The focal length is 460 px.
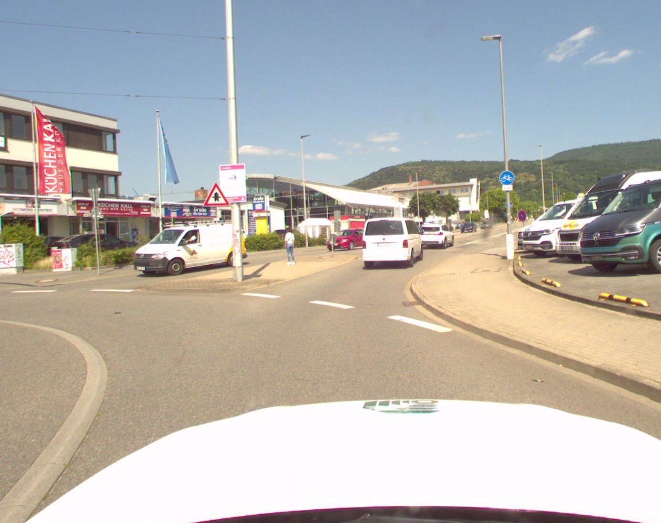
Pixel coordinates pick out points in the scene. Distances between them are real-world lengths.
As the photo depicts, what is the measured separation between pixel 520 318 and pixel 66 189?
25.3m

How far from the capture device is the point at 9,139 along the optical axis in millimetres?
33579

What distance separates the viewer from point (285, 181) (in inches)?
2752

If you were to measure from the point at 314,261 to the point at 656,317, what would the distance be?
57.0 ft

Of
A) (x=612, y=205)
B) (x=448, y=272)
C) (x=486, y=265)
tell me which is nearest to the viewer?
(x=612, y=205)

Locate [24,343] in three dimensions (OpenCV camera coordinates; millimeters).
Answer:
(-4446, 1166, 7726)

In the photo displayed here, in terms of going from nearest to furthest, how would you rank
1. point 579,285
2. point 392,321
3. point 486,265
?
point 392,321
point 579,285
point 486,265

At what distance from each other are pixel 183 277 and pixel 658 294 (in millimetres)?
16299

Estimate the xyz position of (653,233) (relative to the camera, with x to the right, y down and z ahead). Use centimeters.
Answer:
(644, -54, 840)

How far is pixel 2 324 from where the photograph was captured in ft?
31.9

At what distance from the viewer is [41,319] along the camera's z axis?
34.9ft

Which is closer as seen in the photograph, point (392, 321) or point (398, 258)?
point (392, 321)

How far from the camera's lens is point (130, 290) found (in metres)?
16.5

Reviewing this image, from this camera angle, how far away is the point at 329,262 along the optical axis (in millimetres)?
21609

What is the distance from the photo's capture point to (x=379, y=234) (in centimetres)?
1729

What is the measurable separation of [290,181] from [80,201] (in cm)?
3703

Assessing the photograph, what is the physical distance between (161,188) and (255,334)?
21.3 m

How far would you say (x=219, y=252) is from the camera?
2122 centimetres

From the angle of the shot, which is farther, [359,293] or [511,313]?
[359,293]

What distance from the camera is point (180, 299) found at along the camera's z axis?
42.8ft

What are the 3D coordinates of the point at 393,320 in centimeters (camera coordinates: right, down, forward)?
(114, 98, 796)

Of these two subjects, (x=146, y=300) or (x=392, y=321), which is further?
(x=146, y=300)

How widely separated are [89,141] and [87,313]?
32.0 metres
